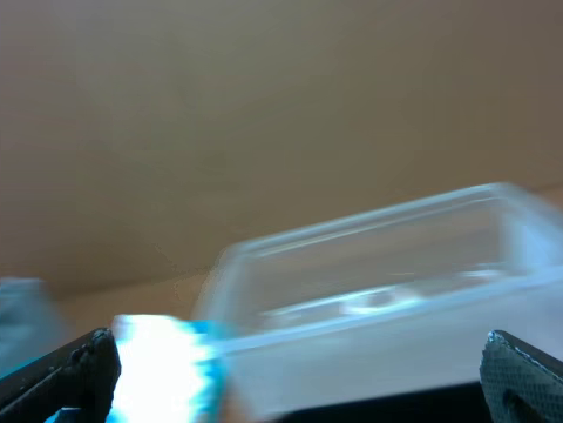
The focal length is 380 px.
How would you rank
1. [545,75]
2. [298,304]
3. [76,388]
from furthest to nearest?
1. [545,75]
2. [298,304]
3. [76,388]

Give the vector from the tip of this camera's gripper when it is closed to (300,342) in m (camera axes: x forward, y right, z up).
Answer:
(0.196, 0.011, -0.065)

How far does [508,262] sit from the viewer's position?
41.2cm

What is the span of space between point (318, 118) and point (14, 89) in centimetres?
46.9

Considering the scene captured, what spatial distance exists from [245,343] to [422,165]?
420mm

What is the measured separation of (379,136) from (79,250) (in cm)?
56.3

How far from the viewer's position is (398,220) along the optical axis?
43.1 centimetres

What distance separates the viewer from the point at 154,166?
0.624 meters

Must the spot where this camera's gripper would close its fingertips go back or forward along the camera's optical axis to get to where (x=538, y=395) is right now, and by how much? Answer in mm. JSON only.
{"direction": "back", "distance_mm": 24}

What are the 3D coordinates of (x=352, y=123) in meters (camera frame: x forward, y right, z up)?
(0.570, 0.108, 0.132)

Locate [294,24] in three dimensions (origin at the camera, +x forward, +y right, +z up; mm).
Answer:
(526, 19, 260)

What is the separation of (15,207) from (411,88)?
687mm

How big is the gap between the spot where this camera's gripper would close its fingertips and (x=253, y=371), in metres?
0.238

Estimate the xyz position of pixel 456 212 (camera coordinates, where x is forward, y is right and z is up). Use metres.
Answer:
(0.422, 0.199, -0.001)

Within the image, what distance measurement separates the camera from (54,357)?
0.252 feet

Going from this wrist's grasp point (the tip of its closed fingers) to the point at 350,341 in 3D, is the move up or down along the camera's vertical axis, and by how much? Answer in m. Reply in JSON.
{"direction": "down", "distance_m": 0.064}

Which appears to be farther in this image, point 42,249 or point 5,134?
point 42,249

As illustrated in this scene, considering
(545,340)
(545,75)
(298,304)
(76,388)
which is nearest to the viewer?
(76,388)

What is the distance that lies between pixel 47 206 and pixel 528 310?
2.348 ft

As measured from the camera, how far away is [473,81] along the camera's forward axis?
1.742 ft

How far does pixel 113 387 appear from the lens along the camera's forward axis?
96 mm

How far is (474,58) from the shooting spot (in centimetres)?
51.9

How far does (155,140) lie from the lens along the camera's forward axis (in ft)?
1.991

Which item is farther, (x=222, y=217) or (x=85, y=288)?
(x=85, y=288)

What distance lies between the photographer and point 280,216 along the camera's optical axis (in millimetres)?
641

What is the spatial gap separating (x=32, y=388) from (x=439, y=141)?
1.941 feet

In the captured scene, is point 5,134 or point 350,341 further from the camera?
point 5,134
